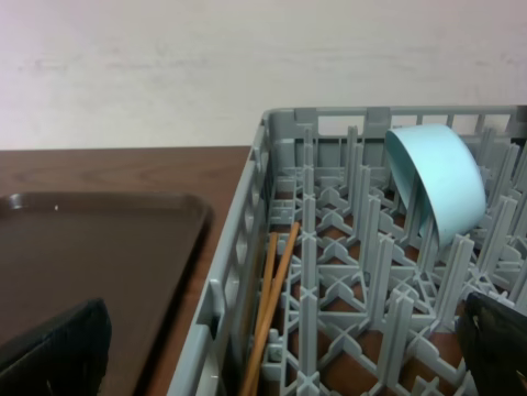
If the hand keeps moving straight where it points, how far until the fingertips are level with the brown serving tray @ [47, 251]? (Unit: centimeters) 25.3 cm
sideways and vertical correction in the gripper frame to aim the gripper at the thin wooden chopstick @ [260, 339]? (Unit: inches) left: 0.5 in, down: 5.1 in
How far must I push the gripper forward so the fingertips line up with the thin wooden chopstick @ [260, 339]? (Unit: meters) 0.120 m
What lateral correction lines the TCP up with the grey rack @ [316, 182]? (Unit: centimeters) right: 4.9 cm
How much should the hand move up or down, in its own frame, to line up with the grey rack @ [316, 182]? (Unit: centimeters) down: 10.8 cm
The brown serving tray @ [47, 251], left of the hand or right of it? left
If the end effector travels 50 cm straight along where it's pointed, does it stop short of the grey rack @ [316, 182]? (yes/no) no
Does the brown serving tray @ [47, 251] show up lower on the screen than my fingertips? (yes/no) no
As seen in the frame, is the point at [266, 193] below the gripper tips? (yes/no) no
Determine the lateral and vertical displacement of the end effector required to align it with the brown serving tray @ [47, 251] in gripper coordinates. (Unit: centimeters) left: 25.3 cm, down: 14.4 cm
